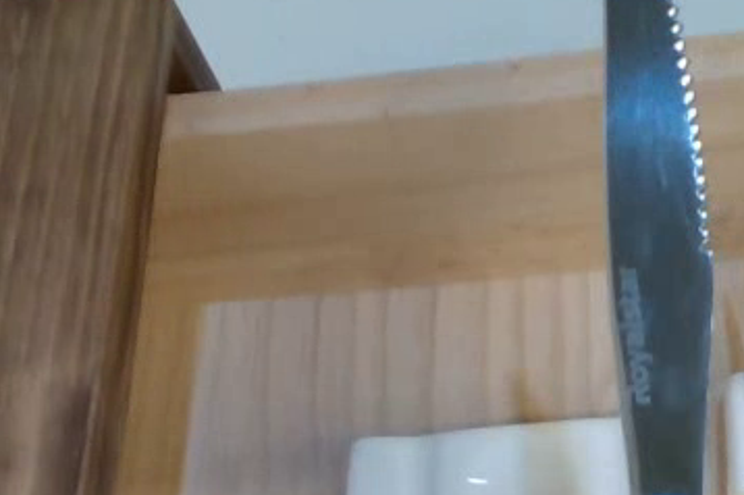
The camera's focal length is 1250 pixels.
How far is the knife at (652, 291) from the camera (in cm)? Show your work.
Real span: about 1.3 cm
Endpoints: (613, 293), (711, 289)
Span in pixels = sqrt((711 - 613)^2 + (293 - 289)^2) = 98 px
Distance from the camera = focal length * real span / span in pixels = 1250 * 1.3 / 98 = 16.6 cm
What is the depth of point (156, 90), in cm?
34.7
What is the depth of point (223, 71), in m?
0.524
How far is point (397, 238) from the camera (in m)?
0.397
